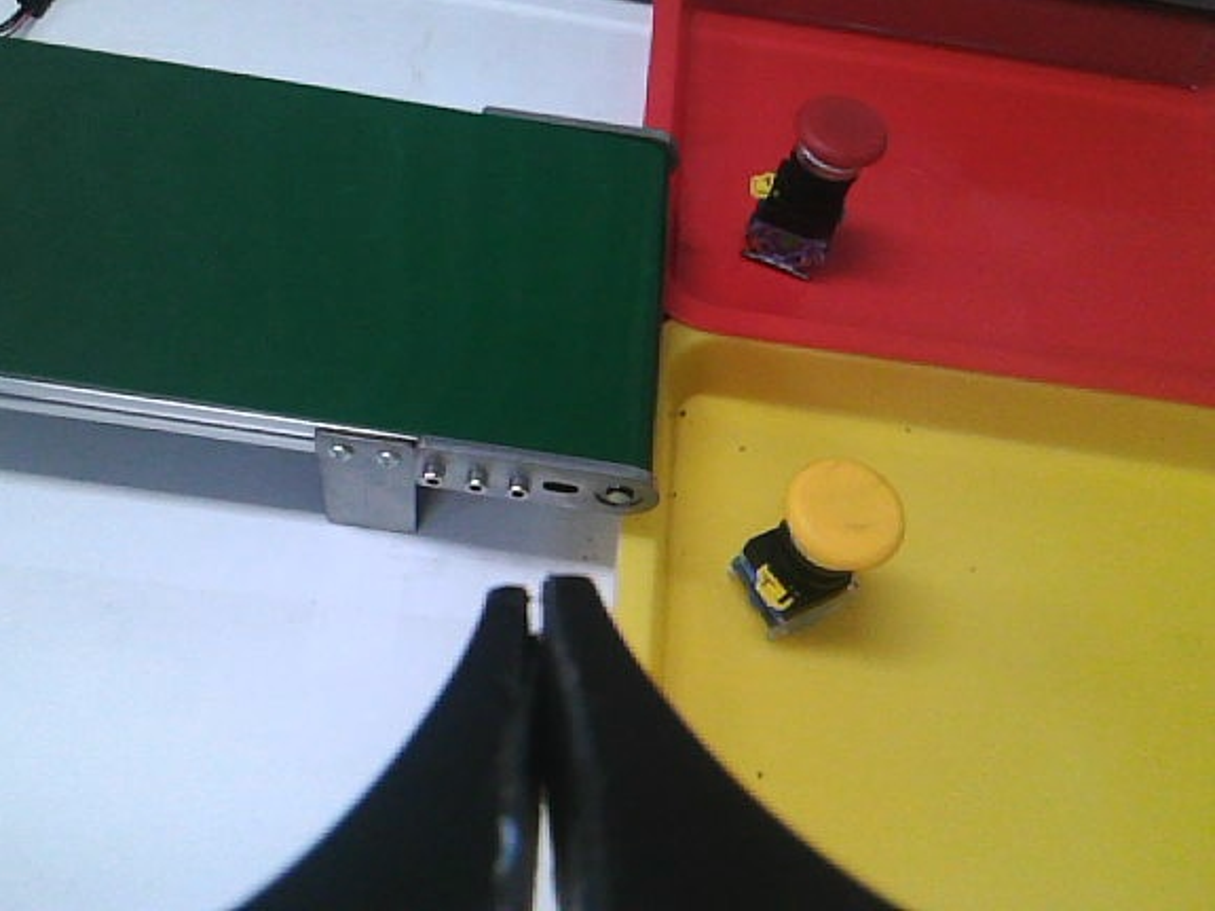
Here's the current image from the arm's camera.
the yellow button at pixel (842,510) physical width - 3.7 centimeters.
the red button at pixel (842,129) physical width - 3.5 centimeters.
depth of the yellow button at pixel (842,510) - 32.9 centimeters.
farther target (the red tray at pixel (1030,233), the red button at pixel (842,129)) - The red tray.
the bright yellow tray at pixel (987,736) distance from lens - 37.0 centimeters.
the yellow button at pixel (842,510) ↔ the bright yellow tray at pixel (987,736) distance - 11.3 centimeters.
